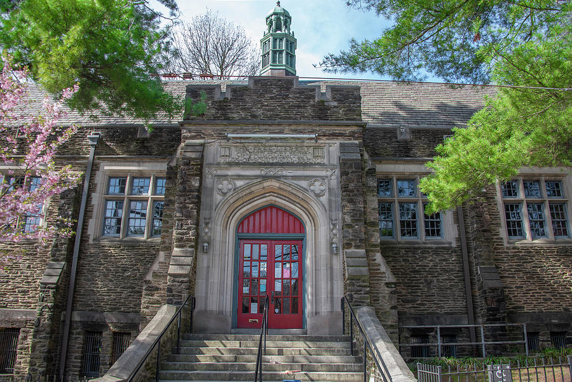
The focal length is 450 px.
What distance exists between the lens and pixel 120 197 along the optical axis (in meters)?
12.5

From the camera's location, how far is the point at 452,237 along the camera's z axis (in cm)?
1206

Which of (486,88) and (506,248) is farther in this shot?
(486,88)

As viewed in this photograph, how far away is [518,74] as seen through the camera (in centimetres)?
798

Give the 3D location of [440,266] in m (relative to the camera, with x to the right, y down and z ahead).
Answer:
(4.01, 1.95, 11.79)

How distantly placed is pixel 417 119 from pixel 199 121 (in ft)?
24.0

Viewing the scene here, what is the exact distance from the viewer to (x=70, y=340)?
1105 cm

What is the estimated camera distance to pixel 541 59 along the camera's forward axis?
769 centimetres

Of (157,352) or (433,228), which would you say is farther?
(433,228)

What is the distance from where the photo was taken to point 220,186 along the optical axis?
10555 mm

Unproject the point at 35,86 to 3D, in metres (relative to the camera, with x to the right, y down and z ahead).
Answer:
(-9.21, -3.84, 16.69)

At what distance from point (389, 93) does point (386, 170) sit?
192 inches

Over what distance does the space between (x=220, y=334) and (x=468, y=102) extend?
1201cm

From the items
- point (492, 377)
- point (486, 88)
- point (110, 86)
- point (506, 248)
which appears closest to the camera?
point (492, 377)

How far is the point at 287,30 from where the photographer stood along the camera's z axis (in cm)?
1977

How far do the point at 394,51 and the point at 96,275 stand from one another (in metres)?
8.99

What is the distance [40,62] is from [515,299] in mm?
11927

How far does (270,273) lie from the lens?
10438 millimetres

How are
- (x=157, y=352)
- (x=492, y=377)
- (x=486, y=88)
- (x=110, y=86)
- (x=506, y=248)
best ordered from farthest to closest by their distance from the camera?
(x=486, y=88) > (x=506, y=248) > (x=110, y=86) > (x=157, y=352) > (x=492, y=377)

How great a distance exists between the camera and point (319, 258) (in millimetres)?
10164

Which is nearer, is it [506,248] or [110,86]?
[110,86]

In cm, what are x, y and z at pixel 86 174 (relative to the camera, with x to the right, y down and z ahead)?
(-548, -45, 1241)

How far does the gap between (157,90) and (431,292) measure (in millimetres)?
8263
